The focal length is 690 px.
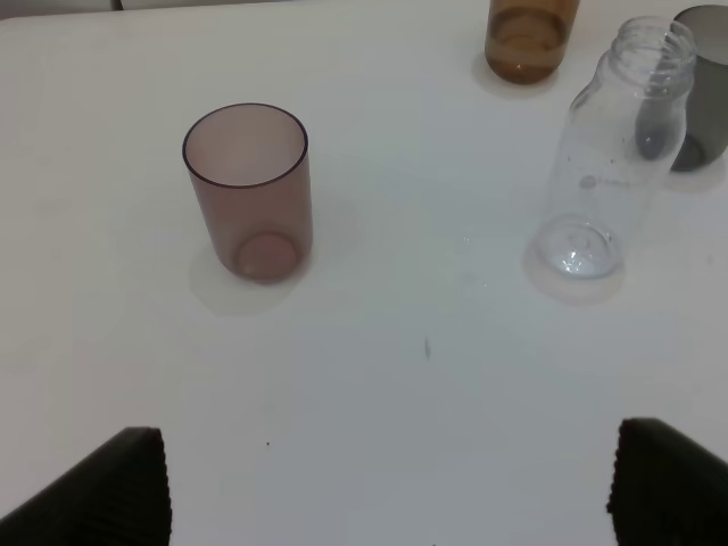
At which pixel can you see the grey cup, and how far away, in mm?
(703,84), 456 mm

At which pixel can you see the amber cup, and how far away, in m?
(528, 35), 0.550 m

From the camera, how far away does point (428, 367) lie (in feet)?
1.371

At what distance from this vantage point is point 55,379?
16.36 inches

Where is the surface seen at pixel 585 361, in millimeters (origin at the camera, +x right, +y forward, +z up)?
(134, 420, -56)

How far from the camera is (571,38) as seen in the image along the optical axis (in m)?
0.636

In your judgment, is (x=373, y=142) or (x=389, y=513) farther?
(x=373, y=142)

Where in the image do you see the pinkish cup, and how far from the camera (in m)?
[250,190], 0.387 m

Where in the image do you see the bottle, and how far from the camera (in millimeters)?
[610,171], 413 millimeters

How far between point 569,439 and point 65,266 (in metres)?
0.340

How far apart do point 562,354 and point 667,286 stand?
93 millimetres

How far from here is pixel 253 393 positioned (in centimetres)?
40.8

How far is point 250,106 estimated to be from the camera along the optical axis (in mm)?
422

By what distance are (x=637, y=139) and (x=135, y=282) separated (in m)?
0.323

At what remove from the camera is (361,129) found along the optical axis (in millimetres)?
560

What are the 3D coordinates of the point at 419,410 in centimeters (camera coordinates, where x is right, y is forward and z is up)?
(3.2, 40.1, -8.2)

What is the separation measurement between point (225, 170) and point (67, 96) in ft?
0.761

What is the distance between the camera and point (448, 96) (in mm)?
585

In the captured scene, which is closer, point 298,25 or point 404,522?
point 404,522

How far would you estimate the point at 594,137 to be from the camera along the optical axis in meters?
0.400
